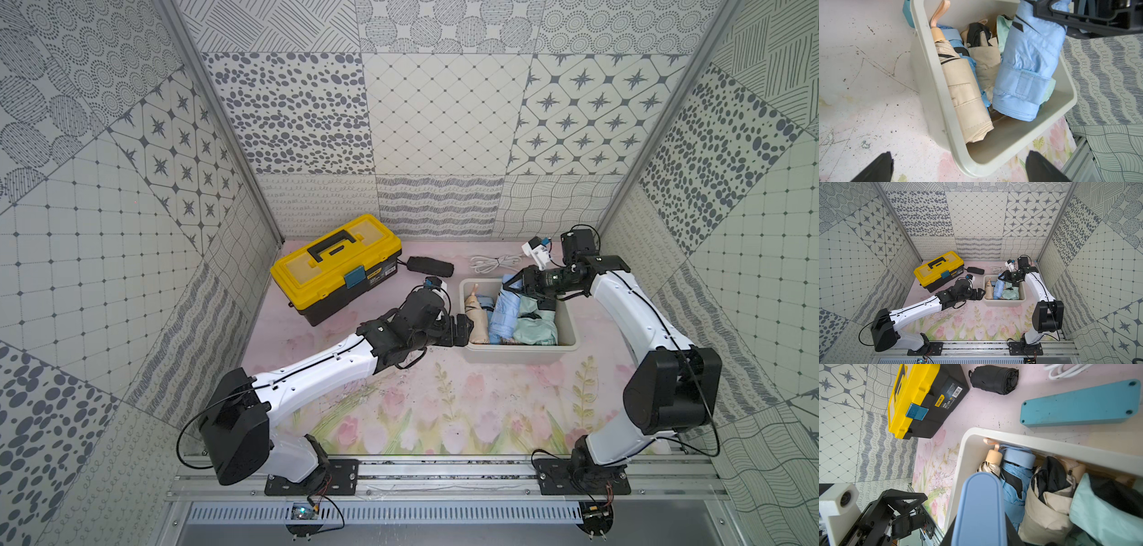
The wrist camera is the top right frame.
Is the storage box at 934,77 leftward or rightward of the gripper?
left
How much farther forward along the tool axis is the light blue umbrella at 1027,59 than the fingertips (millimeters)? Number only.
101
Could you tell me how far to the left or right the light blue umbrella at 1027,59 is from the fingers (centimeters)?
8.0 right
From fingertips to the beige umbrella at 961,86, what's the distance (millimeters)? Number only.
99
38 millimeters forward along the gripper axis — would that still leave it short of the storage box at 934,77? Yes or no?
Yes.
